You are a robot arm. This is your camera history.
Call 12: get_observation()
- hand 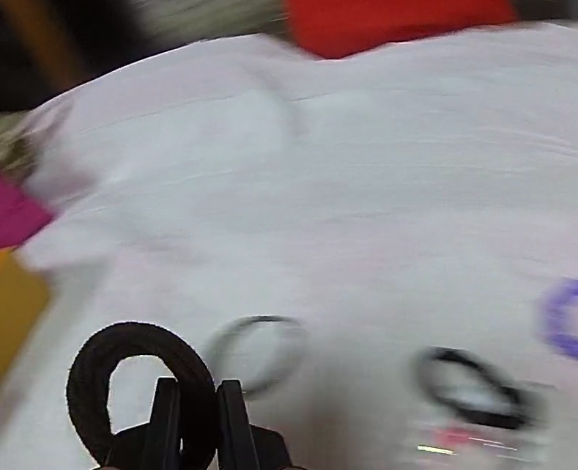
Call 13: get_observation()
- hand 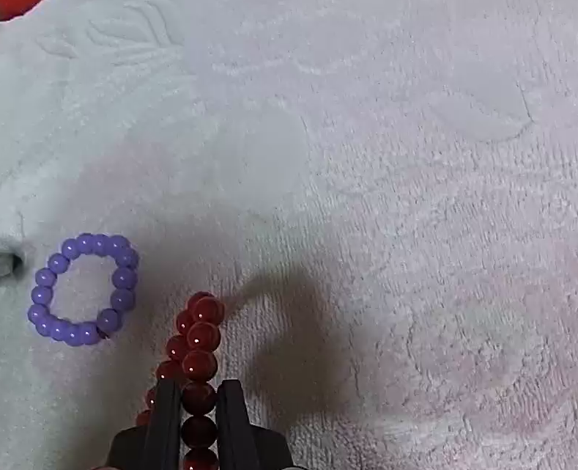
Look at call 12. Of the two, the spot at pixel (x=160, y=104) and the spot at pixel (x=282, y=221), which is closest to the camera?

spot at pixel (x=282, y=221)

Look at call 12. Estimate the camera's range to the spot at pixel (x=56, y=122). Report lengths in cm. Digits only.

62.8

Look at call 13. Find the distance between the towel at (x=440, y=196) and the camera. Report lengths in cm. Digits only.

15.8

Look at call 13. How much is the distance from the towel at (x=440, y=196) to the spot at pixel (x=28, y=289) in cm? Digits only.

18.5

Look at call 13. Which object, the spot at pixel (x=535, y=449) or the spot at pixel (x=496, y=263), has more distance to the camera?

spot at pixel (x=496, y=263)

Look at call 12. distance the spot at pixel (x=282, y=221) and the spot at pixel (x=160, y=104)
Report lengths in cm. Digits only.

34.0

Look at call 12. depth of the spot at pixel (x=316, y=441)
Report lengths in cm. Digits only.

20.0

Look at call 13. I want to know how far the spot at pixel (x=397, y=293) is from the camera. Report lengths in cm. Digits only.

14.4

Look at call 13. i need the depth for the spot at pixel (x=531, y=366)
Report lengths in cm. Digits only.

12.0

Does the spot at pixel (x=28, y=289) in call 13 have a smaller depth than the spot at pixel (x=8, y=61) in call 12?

Yep.

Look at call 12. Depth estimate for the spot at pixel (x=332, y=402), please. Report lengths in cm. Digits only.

21.5

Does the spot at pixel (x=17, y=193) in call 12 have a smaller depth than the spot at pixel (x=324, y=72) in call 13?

Nope.

